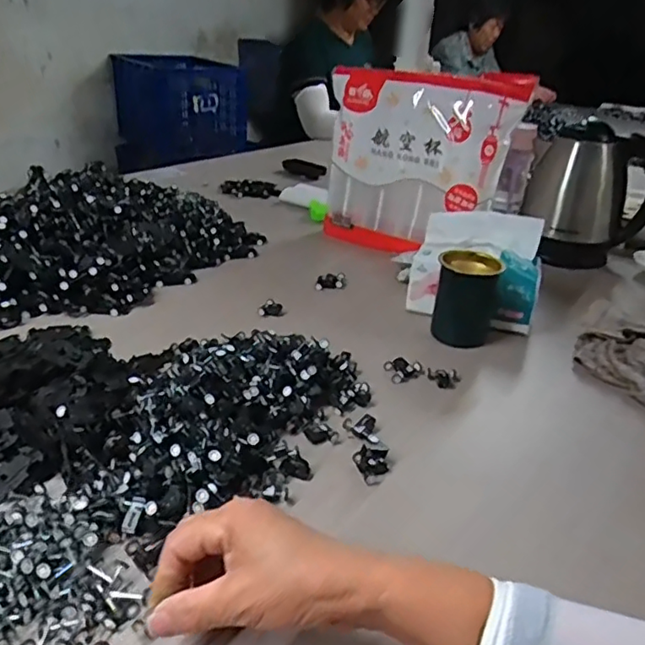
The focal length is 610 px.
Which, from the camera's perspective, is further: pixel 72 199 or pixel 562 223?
pixel 562 223

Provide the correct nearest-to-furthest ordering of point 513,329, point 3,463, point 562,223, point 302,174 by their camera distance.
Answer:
point 3,463, point 513,329, point 562,223, point 302,174

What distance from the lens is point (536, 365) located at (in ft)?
2.371

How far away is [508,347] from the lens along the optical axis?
2.445 feet

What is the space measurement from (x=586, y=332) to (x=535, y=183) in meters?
0.411

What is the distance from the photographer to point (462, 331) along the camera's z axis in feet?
2.467

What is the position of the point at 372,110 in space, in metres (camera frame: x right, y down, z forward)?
(0.079, -0.333, 0.954)

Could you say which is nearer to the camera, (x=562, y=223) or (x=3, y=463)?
(x=3, y=463)

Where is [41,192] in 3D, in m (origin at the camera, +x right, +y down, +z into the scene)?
(-0.392, -0.181, 0.850)

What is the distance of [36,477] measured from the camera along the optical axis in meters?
0.483

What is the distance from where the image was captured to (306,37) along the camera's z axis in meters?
1.853

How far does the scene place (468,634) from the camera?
310 mm

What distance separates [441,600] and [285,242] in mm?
757

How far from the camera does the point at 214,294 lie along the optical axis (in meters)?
0.822

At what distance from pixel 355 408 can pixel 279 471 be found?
124 mm

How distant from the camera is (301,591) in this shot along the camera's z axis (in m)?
0.321

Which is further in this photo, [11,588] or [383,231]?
[383,231]

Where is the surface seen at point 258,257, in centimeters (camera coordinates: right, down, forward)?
(-9.9, -10.1, 94.8)

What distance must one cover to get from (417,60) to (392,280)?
0.400 metres

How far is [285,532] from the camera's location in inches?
13.61

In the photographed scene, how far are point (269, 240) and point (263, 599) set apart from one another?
763 millimetres

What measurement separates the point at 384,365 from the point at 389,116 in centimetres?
45.4

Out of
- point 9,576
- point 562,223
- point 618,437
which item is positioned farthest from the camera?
point 562,223
